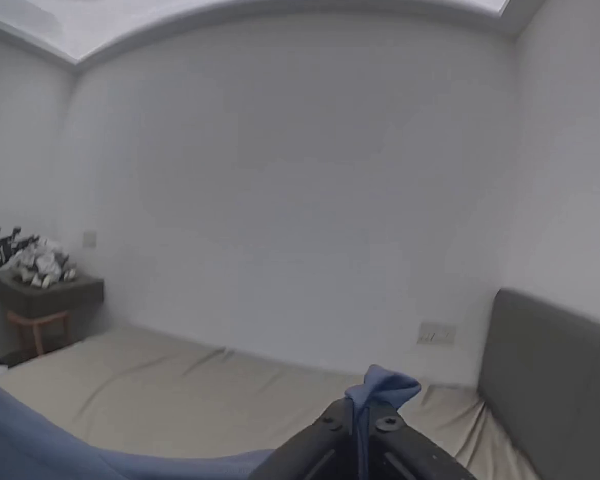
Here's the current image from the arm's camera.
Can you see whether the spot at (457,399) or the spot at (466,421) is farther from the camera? The spot at (457,399).
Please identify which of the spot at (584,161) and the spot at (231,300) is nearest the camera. The spot at (584,161).
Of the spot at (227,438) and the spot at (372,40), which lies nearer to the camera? The spot at (227,438).
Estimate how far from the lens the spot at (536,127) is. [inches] Around 36.0 in.
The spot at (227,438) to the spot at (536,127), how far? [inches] Around 65.8 in.
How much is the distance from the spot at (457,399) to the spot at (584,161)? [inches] Around 42.4 in.
